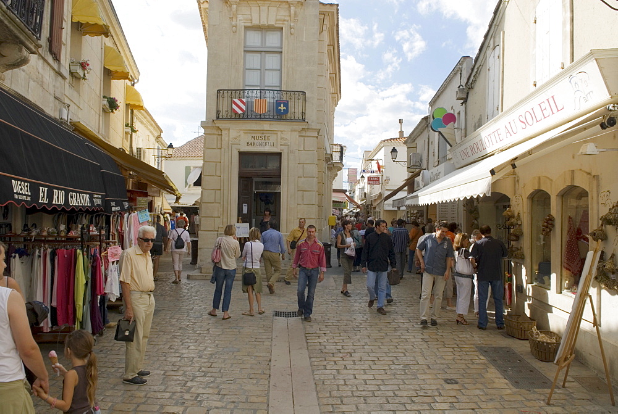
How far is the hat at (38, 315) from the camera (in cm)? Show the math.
Endpoints: (37, 300), (37, 326)
True span ~ 19.6 cm
Span in the image = 326 - 300 = 26 px
Focal length ~ 470 px
Distance = focal length * true span / span in the image = 470 * 19.6 / 26 = 354.3 cm
